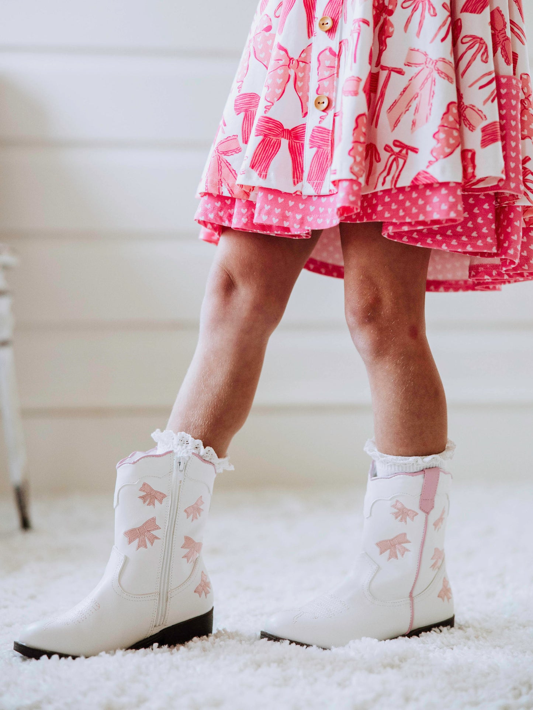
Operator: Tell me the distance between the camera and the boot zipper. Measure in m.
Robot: Around 0.872 m.
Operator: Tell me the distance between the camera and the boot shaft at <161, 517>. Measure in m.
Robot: Around 0.870 m.
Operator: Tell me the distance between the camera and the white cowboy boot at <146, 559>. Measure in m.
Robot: Around 0.863 m.
